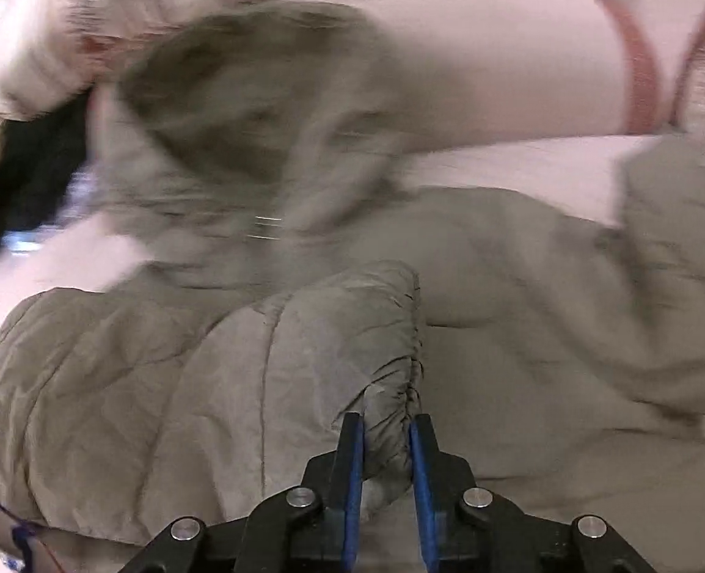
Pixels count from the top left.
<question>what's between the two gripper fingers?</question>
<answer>the end of a jacket sleeve</answer>
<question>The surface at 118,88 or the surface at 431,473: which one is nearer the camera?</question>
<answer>The surface at 431,473.</answer>
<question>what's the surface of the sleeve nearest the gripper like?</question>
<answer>It's quilted, with stitched seams running across puffy, wrinkled fabric.</answer>
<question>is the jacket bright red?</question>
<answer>No, it's a dull olive or grey-green.</answer>
